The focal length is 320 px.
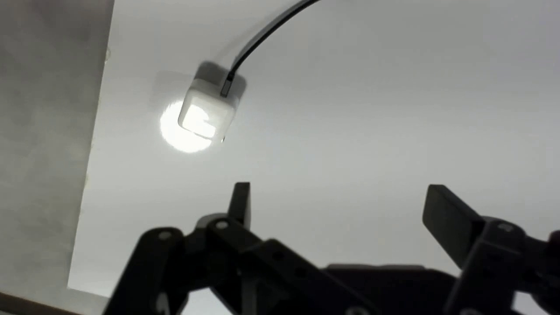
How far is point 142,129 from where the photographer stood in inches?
12.81

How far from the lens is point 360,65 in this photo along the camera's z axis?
0.289m

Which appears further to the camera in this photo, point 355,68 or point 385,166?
point 385,166

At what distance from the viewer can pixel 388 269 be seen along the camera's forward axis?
0.316 feet

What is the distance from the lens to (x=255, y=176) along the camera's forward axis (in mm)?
355

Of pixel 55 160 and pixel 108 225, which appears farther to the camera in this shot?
pixel 108 225

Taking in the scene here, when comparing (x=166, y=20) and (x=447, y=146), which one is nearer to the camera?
(x=166, y=20)

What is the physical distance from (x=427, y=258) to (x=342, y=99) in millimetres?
259

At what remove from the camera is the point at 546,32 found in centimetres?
27.1

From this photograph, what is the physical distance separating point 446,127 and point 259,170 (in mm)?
196

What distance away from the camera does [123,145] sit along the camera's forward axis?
13.22 inches

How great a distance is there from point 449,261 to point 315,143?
0.259m

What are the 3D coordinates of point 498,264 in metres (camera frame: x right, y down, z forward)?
(0.060, 0.029, 0.088)

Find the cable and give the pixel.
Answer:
(271, 29)

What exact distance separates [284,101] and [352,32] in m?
0.086

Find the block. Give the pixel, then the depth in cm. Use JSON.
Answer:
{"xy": [214, 107], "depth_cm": 27.6}

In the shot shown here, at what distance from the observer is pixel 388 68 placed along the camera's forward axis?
0.951 ft

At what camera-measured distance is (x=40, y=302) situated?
1.621ft

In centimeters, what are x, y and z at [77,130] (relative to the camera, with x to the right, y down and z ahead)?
(-20.9, -3.0, 33.0)
